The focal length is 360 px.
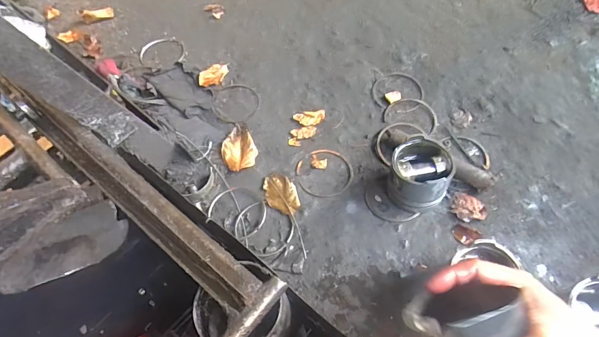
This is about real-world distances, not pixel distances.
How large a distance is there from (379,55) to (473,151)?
28.3 centimetres

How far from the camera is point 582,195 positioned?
0.59 meters

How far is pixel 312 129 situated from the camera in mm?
701

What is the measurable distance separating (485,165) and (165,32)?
0.74 metres

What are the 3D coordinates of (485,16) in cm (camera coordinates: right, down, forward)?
(40.7, -33.1, 81.5)

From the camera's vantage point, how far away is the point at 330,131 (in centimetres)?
69.7

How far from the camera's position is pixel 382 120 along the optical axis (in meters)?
0.70

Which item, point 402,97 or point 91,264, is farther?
point 402,97

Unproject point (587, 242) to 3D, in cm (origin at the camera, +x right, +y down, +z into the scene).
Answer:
(44.7, 11.5, 54.5)

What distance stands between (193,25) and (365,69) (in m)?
0.42

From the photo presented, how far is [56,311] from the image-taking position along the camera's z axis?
534 mm

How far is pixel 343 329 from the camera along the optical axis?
50.3 centimetres

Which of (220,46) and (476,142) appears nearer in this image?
(476,142)

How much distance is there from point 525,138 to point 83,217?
0.78 metres

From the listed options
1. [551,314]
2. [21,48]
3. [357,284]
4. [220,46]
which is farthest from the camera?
[220,46]

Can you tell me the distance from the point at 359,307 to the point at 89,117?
46.0 cm

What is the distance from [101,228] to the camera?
1.933 feet

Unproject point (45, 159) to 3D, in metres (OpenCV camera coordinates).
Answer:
(-0.298, -0.009, 0.436)

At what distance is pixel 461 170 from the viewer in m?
0.61

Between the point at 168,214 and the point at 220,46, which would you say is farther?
the point at 220,46

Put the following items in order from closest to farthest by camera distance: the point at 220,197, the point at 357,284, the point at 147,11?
1. the point at 357,284
2. the point at 220,197
3. the point at 147,11

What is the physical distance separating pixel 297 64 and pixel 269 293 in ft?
1.81

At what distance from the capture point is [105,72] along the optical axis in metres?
0.73
